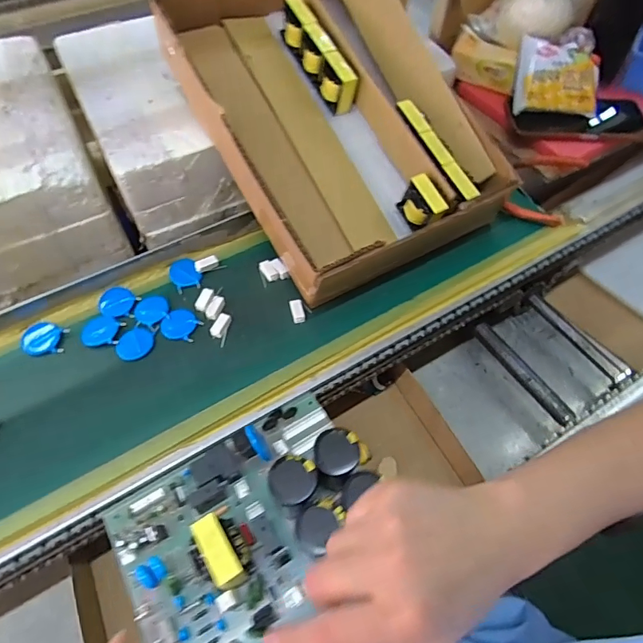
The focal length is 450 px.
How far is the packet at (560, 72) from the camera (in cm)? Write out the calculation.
Edge pixels: (515, 76), (598, 76)
Real size ≈ 9.9 cm
Size in pixels = 598 - 515 = 83 px
Distance from the camera = focal length × real size / size in pixels = 450 × 9.9 / 83 = 53.7 cm
